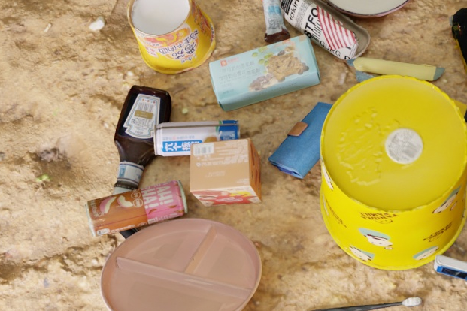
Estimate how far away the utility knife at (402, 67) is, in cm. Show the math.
Edge pixels: (348, 63), (443, 74)
True size parallel to the image plane ≈ 15.8 cm
Size in the image = √((443 − 348)² + (74 − 63)²) = 96 px
Focal length ≈ 690 px
Depth = focal length × true size ÷ size in the image = 690 × 15.8 ÷ 96 = 113.6 cm
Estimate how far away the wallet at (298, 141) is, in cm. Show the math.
Edge pixels: (332, 104), (279, 170)
True size parallel to the image plane ≈ 13.1 cm
Size in the image = √((332 − 279)² + (170 − 104)²) = 85 px
Depth = focal length × true size ÷ size in the image = 690 × 13.1 ÷ 85 = 106.3 cm
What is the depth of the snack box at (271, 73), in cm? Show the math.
Edge pixels: (212, 87), (315, 55)
True size parallel to the image plane ≈ 17.9 cm
Size in the image = √((315 − 212)² + (87 − 55)²) = 108 px
Depth = focal length × true size ÷ size in the image = 690 × 17.9 ÷ 108 = 114.4 cm
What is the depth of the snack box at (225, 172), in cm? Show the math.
Edge pixels: (189, 172), (260, 172)
True size parallel to the image plane ≈ 10.9 cm
Size in the image = 260 − 189 = 71 px
Depth = focal length × true size ÷ size in the image = 690 × 10.9 ÷ 71 = 105.9 cm
